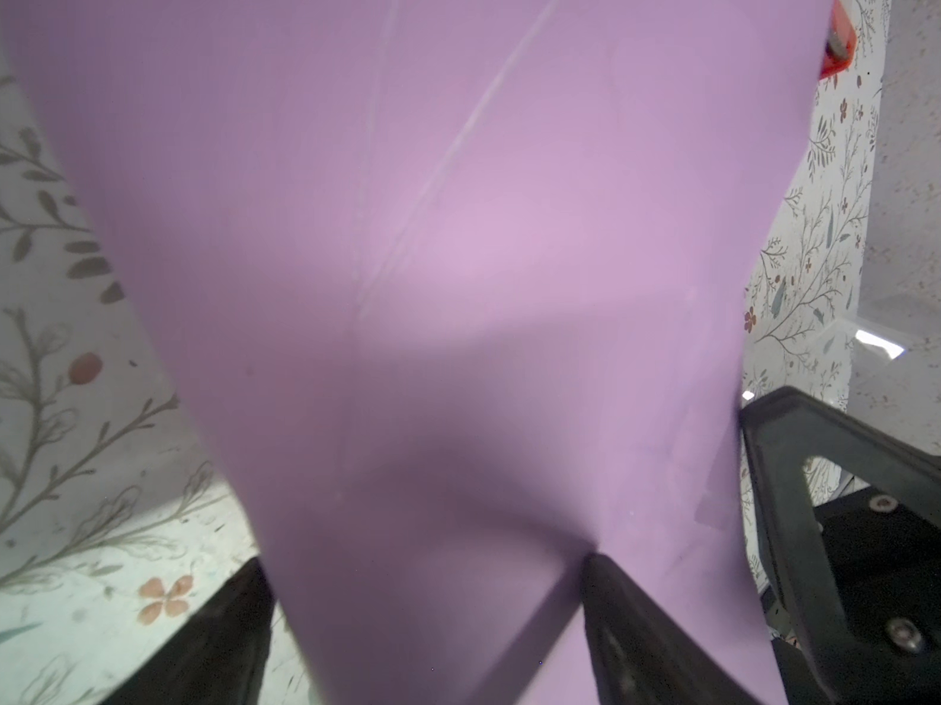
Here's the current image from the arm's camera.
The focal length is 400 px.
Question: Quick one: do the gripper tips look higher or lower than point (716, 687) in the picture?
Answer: Higher

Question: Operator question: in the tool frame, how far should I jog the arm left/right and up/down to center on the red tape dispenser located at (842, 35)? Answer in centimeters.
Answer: Right: 8.9 cm, then up: 10.6 cm

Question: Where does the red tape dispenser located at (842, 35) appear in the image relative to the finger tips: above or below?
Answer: Above

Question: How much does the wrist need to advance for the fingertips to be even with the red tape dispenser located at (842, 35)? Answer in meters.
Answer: 0.041 m

